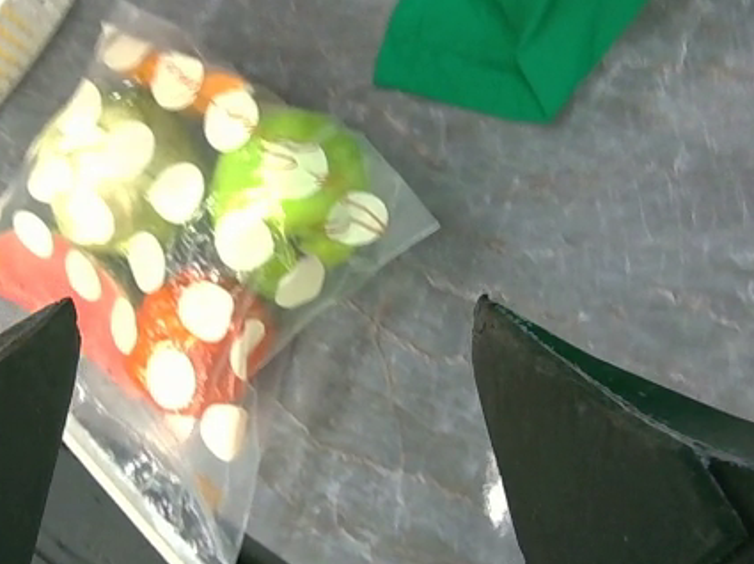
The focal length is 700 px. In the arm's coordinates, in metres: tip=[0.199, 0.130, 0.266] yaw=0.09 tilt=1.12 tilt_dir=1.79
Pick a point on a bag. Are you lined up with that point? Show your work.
Bag: at (201, 211)
Going straight down, the gripper lands at: (395, 363)
Gap right in the image ≈ -0.074 m
Gap up in the image ≈ 0.065 m
Image right, in the arm's axes = (cos(yaw), sin(yaw)) = (cos(0.09), sin(0.09)) = (0.996, 0.090)
Image up, in the arm's axes = (-sin(yaw), cos(yaw)) = (-0.090, 0.996)
Move = gap right × image right + gap up × image up = -0.074 × (0.996, 0.090) + 0.065 × (-0.090, 0.996) = (-0.080, 0.058) m
Target = tip + move = (0.199, 0.130) + (-0.080, 0.058) = (0.119, 0.188) m
Length of the move = √((-0.080)² + 0.058²) = 0.099 m
Lined up (within 0.02 m)? 0.099 ≥ 0.02, so no
